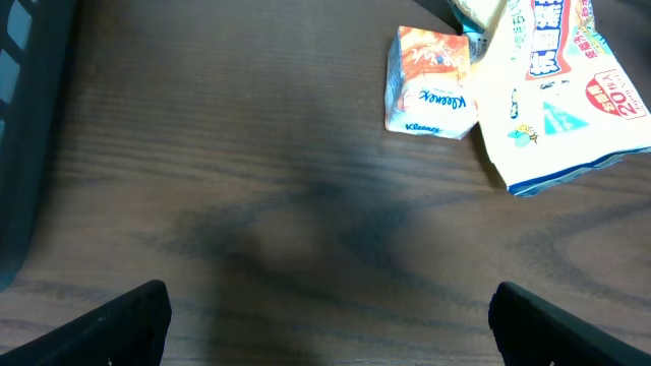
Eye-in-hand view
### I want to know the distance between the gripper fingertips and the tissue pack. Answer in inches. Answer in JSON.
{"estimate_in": 6}

